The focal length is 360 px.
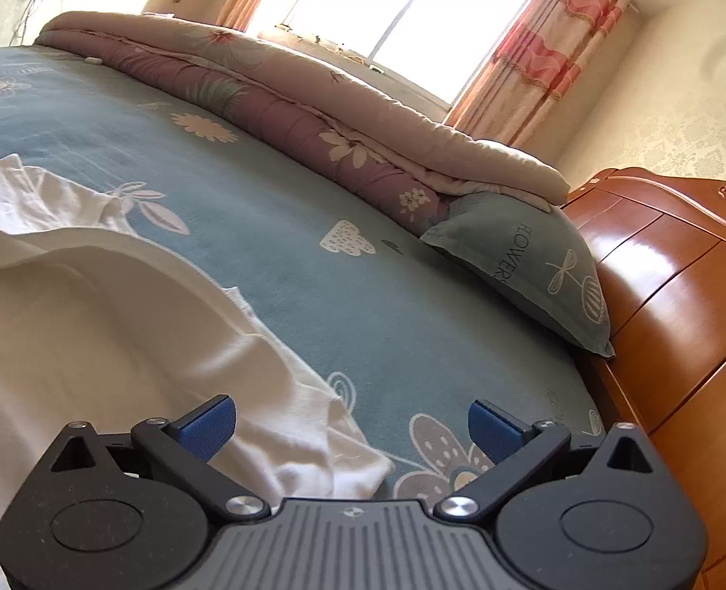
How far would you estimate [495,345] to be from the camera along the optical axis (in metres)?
0.499

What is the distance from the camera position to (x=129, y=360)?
6.02 inches

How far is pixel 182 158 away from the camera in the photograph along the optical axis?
1.476 feet

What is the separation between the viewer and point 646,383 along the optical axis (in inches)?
18.65

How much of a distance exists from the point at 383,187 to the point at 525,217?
29.2 cm

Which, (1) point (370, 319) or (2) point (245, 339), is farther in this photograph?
(1) point (370, 319)

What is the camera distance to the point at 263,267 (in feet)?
1.126

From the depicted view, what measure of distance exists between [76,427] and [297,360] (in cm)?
18.7

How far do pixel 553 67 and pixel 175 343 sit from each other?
2.481m

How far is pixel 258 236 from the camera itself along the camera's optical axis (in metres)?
0.381

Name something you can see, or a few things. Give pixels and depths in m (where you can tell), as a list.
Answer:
- pillow (526, 259): 0.604 m
- wooden headboard (668, 284)
- shirt (120, 322): 0.155 m
- rolled quilt (316, 122): 0.731 m

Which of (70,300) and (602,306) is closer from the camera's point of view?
(70,300)

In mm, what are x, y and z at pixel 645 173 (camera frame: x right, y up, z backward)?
(997, 445, -948)

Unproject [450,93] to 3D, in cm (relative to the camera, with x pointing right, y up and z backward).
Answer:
(58.2, 133.7, -209.6)

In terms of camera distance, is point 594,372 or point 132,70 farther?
point 132,70

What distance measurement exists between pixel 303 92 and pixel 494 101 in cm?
165.5

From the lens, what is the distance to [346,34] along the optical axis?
6.694ft

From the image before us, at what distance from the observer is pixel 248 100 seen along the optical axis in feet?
2.338
